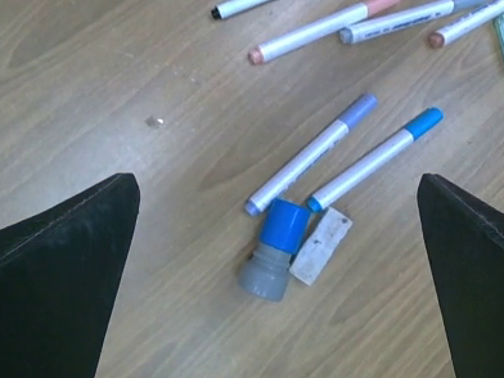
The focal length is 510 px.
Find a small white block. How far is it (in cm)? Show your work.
Location: (333, 228)
Edge pixels: (298, 279), (341, 213)
Size in pixels = sqrt((341 - 298)**2 + (279 - 213)**2) = 79 px
Real size ~ 5.5 cm
Distance from the camera = focal length * real size / size in pixels = 510 * 5.5 / 79 = 35.5 cm
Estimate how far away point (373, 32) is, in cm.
37.5
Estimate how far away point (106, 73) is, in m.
0.344
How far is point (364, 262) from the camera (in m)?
0.372
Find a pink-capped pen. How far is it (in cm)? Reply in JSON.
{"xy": [361, 12], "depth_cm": 37.3}
